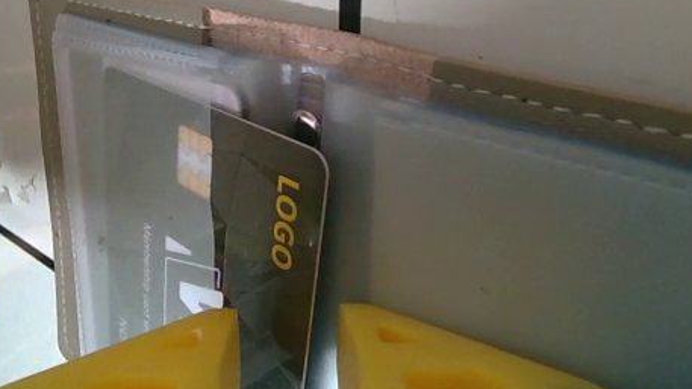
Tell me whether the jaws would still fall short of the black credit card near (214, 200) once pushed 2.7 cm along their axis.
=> no
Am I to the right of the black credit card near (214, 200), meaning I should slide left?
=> yes
